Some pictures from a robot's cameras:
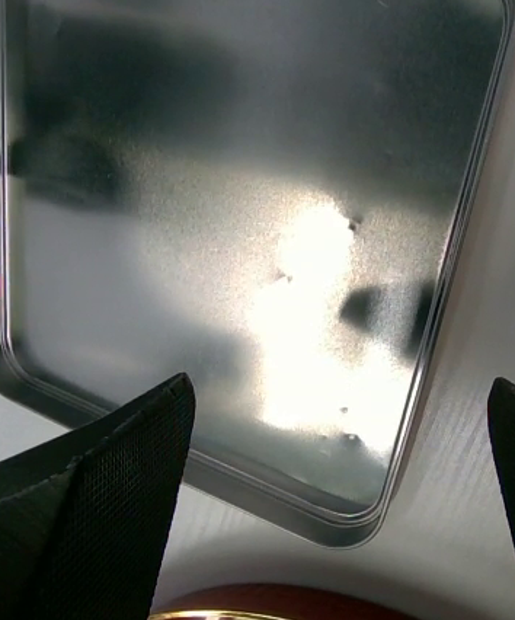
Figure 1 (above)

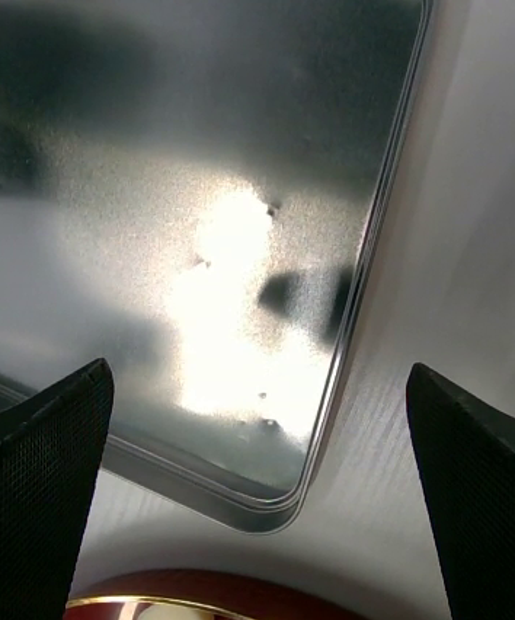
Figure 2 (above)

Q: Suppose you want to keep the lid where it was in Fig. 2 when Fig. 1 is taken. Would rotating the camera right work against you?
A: no
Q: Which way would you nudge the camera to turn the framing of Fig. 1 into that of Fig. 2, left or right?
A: right
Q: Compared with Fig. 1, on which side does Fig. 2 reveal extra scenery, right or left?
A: right
